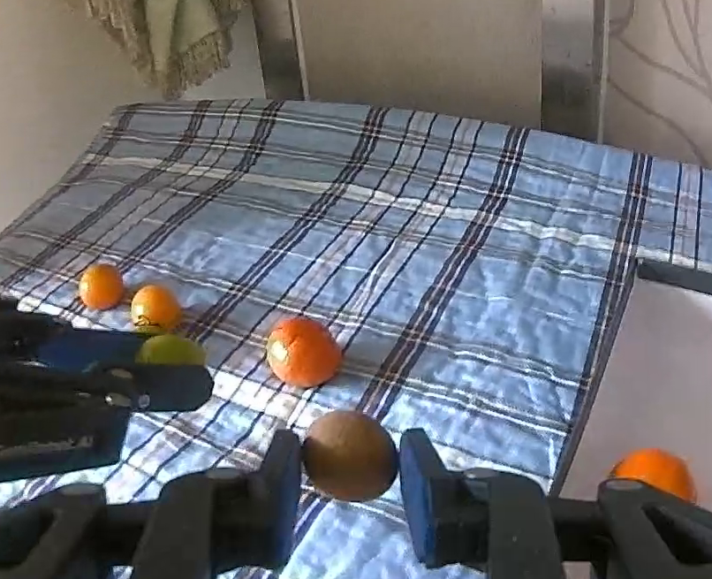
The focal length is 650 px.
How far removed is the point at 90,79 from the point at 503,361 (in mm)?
585

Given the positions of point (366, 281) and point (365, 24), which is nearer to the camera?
point (366, 281)

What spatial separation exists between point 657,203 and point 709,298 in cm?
15.2

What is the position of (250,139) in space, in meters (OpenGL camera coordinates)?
(-0.100, 0.143, -0.607)

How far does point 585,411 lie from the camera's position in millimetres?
296

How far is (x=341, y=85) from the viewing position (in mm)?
728

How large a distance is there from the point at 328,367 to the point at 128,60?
55.1 cm

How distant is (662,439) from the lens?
0.291 meters

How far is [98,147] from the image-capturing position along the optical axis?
2.210 ft

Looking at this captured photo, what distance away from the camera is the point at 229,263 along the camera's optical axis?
0.463m

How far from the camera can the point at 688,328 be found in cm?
34.6

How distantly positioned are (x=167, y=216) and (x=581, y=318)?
1.112ft

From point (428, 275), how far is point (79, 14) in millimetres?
518

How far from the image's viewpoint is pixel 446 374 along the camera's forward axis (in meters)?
0.352

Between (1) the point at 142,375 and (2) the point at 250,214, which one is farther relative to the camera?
(2) the point at 250,214

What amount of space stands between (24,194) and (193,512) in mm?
693

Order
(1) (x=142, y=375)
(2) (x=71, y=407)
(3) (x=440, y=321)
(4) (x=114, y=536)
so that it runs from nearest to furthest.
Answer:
(4) (x=114, y=536)
(2) (x=71, y=407)
(1) (x=142, y=375)
(3) (x=440, y=321)

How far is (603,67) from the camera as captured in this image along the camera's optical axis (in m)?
0.609

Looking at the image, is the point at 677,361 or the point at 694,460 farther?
the point at 677,361

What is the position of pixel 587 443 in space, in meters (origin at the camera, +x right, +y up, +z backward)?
(0.111, -0.074, -0.297)

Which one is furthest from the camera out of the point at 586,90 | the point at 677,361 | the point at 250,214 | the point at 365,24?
the point at 365,24

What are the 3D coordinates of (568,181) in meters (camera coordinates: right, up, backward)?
(0.170, 0.086, -0.501)

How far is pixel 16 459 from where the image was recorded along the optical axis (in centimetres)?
15.0
